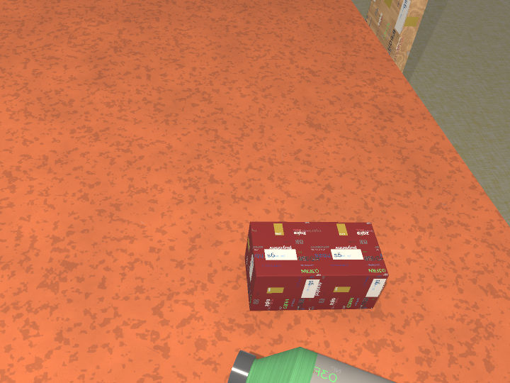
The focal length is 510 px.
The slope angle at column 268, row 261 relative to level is 0°.
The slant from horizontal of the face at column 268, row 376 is 39°.
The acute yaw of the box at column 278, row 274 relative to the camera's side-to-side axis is 5°.
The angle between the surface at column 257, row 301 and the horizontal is 90°.
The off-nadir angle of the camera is 46°.
